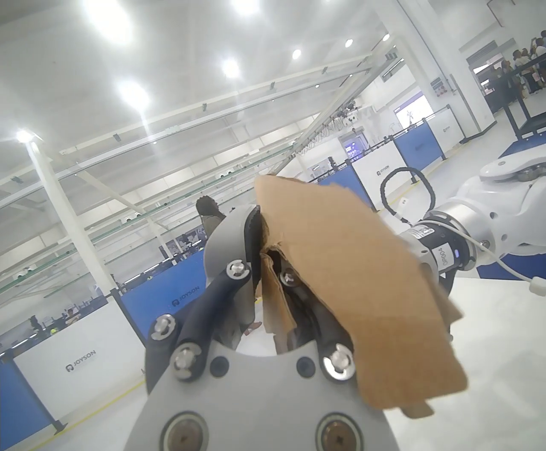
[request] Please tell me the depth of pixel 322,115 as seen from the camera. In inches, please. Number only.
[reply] 247.9
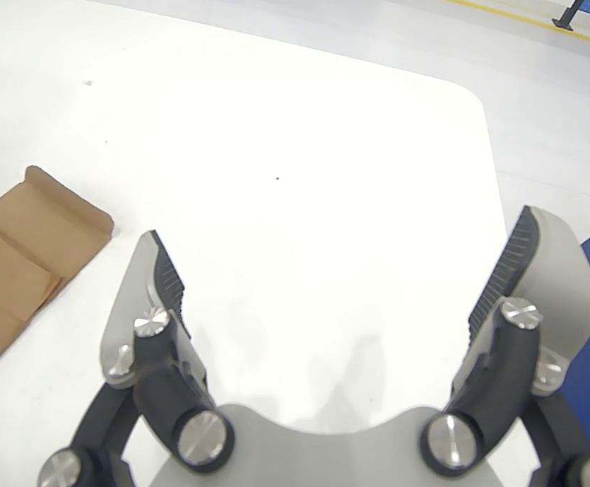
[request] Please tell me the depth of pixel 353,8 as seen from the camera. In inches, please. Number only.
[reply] 84.8
